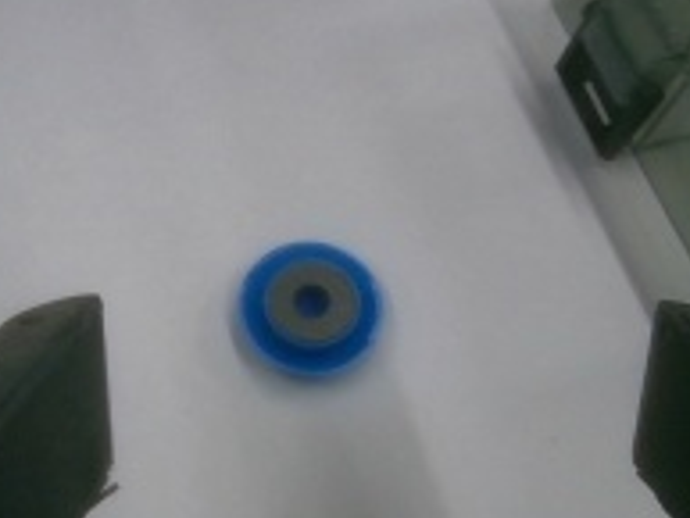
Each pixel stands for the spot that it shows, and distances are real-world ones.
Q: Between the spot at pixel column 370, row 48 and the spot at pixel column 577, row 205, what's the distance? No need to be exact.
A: Roughly 6cm in a straight line.
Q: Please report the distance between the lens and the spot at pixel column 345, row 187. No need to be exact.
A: I'd say 18cm.
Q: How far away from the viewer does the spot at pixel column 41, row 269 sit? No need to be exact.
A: Roughly 16cm.
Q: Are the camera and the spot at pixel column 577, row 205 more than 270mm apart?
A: Nope
